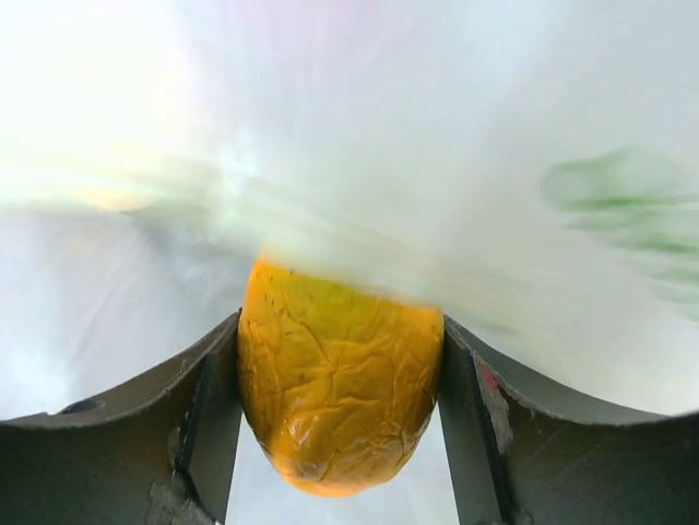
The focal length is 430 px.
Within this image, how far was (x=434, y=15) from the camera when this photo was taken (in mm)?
207

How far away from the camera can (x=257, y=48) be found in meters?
0.204

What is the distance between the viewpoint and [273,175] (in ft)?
0.705

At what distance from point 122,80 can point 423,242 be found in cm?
16.8

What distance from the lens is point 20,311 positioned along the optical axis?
0.711 ft

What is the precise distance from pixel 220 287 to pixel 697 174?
0.888 feet

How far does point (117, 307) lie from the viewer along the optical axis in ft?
0.725

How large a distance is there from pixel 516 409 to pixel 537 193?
0.182 meters

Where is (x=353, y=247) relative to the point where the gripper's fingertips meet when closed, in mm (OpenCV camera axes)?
(5, -29, 73)

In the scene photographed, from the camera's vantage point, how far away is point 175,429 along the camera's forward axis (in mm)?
80

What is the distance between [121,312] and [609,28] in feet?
0.968

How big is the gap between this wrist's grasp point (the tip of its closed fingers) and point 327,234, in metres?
0.080

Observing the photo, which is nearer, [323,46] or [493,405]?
[493,405]

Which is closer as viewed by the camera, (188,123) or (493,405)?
(493,405)

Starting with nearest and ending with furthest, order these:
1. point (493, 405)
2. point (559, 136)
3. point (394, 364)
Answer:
point (493, 405) < point (394, 364) < point (559, 136)

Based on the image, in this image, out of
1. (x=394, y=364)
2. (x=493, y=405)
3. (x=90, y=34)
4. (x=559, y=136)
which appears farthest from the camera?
(x=559, y=136)

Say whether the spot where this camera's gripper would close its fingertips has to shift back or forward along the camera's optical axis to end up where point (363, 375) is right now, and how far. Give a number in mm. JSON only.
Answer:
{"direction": "back", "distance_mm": 44}

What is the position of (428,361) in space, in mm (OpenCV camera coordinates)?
(22, 26, 114)

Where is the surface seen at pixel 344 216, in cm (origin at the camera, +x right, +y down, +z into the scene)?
(-0.1, -2.4, 22.0)

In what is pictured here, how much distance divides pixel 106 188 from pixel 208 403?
0.520 ft

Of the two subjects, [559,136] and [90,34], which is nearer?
[90,34]

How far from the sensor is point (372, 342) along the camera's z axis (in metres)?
0.105

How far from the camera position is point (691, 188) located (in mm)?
238

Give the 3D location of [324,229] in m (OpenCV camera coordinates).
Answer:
(-0.012, -0.018, 0.220)

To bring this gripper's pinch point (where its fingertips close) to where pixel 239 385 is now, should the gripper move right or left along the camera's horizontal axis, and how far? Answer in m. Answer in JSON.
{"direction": "left", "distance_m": 0.029}

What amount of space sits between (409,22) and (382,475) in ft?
0.649

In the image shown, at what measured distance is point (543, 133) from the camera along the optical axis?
0.739 feet
